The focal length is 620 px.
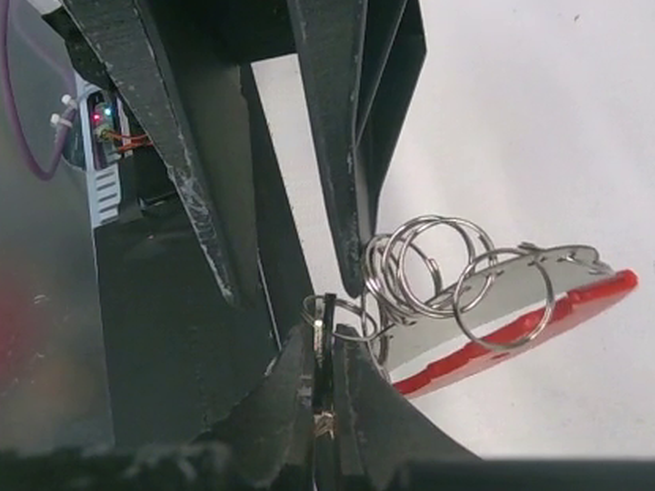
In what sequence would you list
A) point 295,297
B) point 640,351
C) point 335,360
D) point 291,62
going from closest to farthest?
point 335,360, point 640,351, point 295,297, point 291,62

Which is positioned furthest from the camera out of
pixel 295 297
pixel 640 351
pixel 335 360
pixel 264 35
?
pixel 295 297

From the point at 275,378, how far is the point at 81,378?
15.57 inches

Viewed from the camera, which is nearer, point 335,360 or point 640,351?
point 335,360

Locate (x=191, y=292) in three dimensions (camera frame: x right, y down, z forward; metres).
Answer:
(-0.103, 0.036, 0.467)

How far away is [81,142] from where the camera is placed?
1.854 ft

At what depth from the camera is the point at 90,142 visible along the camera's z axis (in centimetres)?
56.2

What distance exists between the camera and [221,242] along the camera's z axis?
0.150 metres

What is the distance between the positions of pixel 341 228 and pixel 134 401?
34.5 centimetres

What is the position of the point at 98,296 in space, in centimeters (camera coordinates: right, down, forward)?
(-18.0, 4.0, 48.3)

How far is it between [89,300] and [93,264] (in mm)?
32

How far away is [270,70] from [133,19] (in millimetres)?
435

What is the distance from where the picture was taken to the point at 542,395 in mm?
388

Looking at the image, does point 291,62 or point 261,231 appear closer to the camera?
point 261,231

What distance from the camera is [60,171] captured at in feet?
1.805

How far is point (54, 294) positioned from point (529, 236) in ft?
1.211

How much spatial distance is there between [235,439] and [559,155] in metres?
0.432

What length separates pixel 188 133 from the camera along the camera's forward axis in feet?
0.471

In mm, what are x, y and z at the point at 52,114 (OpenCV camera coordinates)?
(-256, -122, 578)

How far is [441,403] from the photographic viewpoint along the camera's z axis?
0.398 metres

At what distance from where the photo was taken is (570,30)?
0.508 metres

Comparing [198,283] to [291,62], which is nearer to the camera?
[198,283]

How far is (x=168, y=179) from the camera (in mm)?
511
